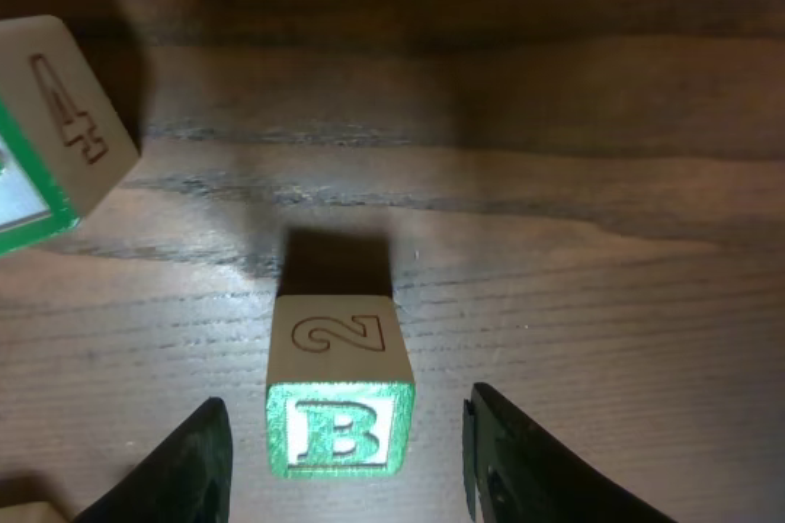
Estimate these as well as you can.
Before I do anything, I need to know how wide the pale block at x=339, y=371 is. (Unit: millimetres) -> 29 millimetres.
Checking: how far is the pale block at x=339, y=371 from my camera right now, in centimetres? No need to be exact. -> 10 centimetres.
